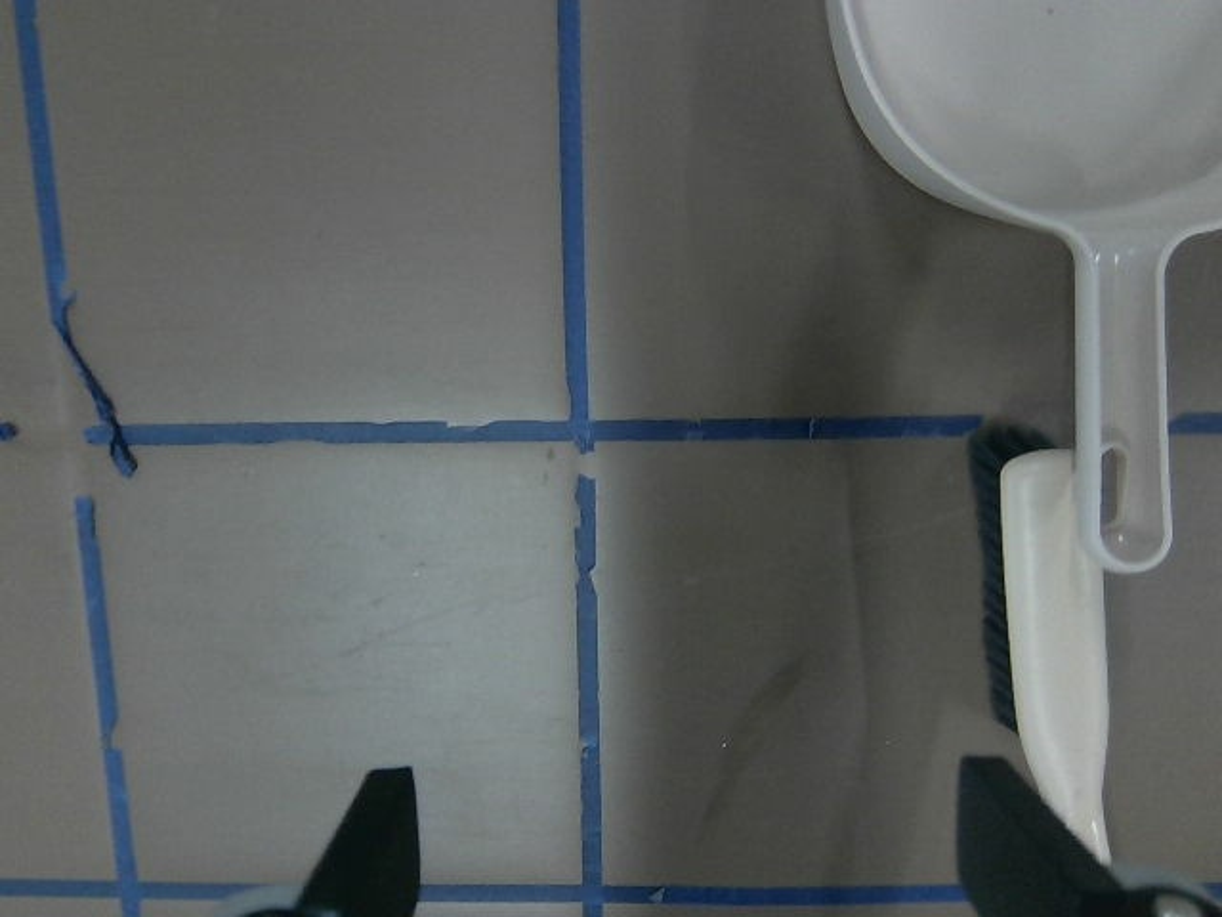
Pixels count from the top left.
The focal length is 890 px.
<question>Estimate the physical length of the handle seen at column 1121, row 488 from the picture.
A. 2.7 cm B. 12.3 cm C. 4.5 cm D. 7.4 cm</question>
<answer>B</answer>
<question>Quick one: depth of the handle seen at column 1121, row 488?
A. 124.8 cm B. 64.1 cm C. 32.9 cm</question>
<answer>C</answer>
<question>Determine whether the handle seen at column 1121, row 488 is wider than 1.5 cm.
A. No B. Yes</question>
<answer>B</answer>
